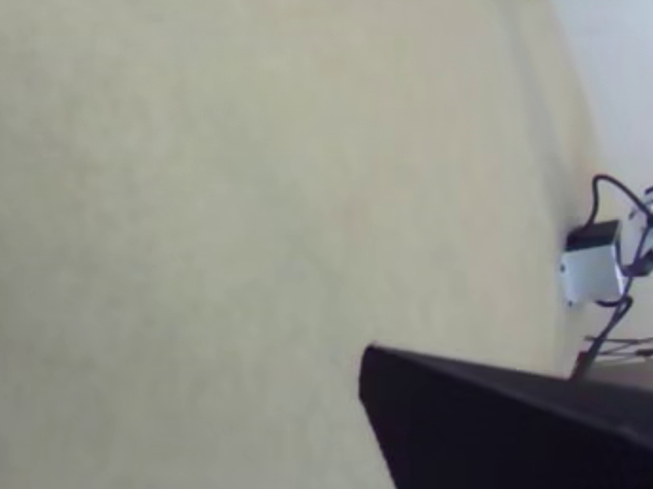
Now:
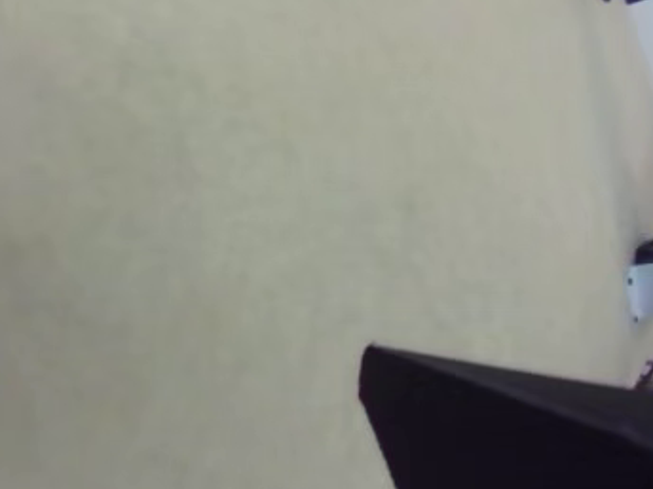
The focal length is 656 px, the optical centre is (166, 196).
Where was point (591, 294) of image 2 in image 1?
[526, 281]
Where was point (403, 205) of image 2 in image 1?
[344, 213]
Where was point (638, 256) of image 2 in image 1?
[570, 243]
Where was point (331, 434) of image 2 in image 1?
[289, 440]
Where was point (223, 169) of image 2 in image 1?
[171, 193]
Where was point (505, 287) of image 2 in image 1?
[445, 283]
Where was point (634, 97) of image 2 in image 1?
[561, 86]
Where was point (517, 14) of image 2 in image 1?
[445, 15]
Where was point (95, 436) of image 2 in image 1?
[69, 464]
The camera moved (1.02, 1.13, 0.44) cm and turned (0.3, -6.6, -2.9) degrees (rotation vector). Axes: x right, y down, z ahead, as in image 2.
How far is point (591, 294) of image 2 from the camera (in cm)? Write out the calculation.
Same point in image 1: (526, 281)
Lens distortion: too large to triangulate
Depth by eye ≈ 44.3 cm
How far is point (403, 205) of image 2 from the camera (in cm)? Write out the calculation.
Same point in image 1: (344, 213)
Lens distortion: too large to triangulate
Depth by eye ≈ 31.3 cm
